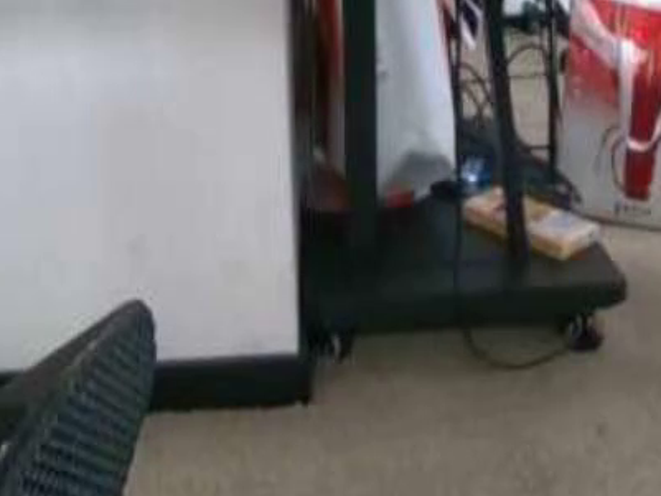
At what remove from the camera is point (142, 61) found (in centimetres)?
83.6

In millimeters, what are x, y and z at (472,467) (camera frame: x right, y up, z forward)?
(151, -174, 834)

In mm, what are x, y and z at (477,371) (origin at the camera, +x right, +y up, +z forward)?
(184, -116, 986)

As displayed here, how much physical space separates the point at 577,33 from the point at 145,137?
0.78 metres

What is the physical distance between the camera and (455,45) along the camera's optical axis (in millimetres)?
1202

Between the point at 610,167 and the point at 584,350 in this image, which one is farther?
the point at 610,167

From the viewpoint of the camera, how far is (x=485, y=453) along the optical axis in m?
0.85

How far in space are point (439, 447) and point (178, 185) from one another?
0.35 meters

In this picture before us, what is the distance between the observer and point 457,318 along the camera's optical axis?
0.99m

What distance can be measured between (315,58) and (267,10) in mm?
308

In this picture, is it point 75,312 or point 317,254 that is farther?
point 317,254

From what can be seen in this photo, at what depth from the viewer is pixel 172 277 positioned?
35.45 inches

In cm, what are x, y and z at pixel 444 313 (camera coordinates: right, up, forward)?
(14.4, -6.3, 99.0)

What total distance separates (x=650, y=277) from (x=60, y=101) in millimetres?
852

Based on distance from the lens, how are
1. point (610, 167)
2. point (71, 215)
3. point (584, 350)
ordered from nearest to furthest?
point (71, 215)
point (584, 350)
point (610, 167)

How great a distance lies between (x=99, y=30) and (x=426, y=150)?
1.504 feet

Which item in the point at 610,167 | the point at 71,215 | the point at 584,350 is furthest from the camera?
the point at 610,167

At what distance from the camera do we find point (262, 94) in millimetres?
848

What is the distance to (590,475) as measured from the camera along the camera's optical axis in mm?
813

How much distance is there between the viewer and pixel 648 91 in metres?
1.25

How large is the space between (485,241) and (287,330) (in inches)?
12.78

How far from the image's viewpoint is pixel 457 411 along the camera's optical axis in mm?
921
